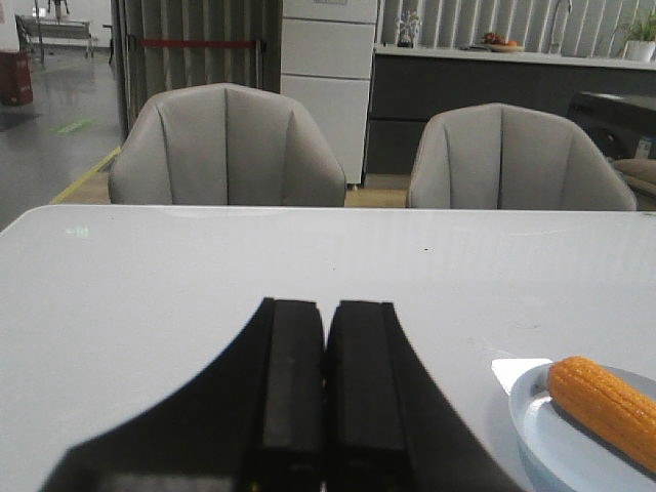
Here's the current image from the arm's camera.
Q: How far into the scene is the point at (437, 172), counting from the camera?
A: approx. 108 centimeters
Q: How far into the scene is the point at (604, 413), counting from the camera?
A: approx. 41 centimeters
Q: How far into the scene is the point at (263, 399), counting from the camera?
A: approx. 8 centimeters
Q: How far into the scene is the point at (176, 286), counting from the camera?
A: approx. 62 centimeters
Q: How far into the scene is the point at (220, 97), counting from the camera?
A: approx. 115 centimeters
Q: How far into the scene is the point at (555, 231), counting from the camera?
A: approx. 89 centimeters
